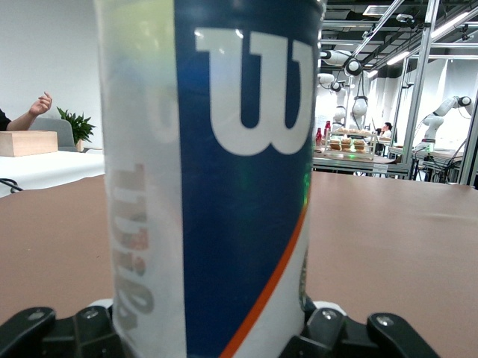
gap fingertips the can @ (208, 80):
12.9 cm
